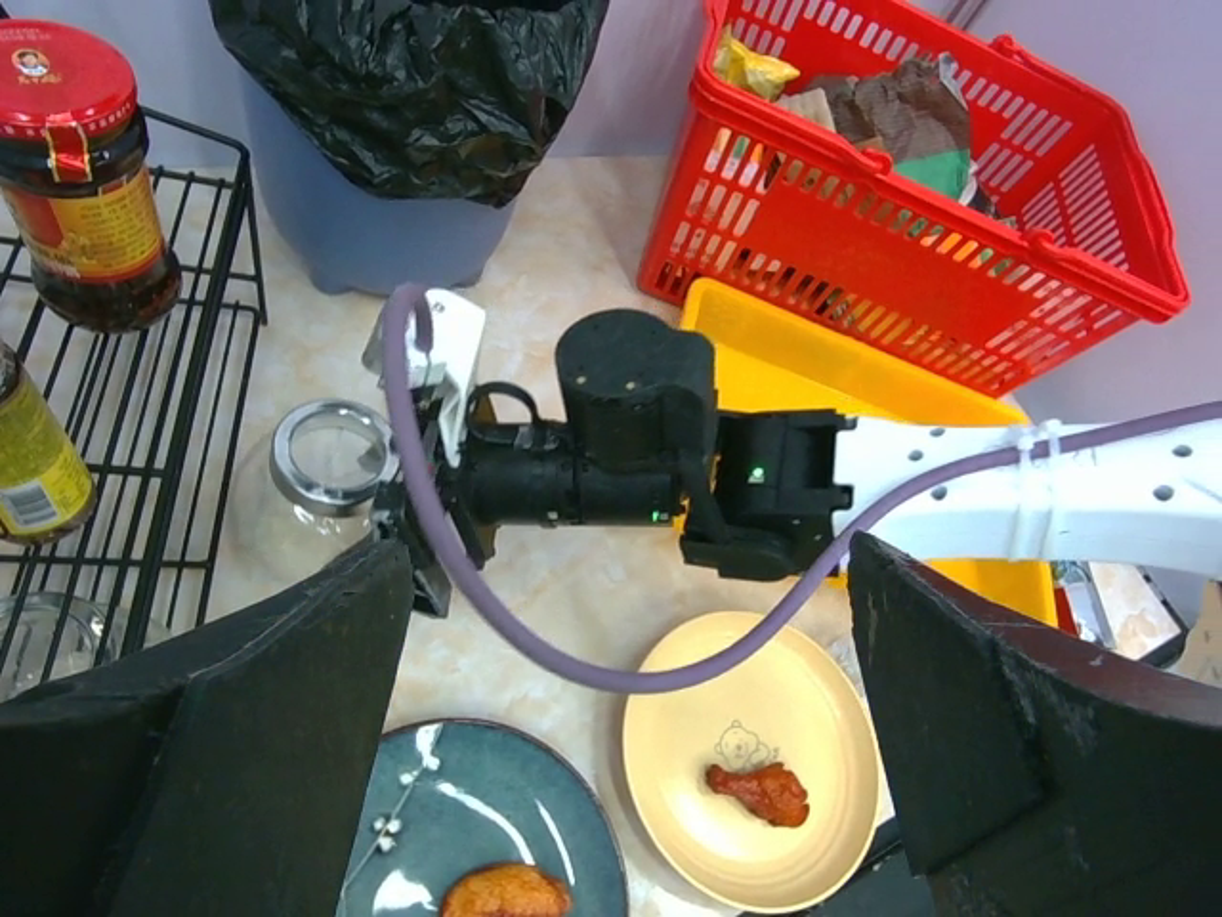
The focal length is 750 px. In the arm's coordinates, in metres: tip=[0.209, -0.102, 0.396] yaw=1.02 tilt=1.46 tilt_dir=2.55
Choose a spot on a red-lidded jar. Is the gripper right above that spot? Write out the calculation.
Red-lidded jar: pixel (73, 134)
Where the gripper would land: (432, 816)
Gap right in the image ≈ -0.198 m
Gap up in the image ≈ 0.204 m
Image right, in the arm's axes = (cos(yaw), sin(yaw)) = (cos(1.02), sin(1.02)) = (0.523, 0.852)
Image up, in the arm's axes = (-sin(yaw), cos(yaw)) = (-0.852, 0.523)
Move = gap right · image right + gap up · image up = -0.198 · (0.523, 0.852) + 0.204 · (-0.852, 0.523) = (-0.277, -0.062) m
Target = tip + move = (0.209, -0.102) + (-0.277, -0.062) = (-0.068, -0.164) m
Length of the move = √((-0.277)² + (-0.062)²) = 0.284 m
Lined up (within 0.02 m)? 0.284 ≥ 0.02, so no
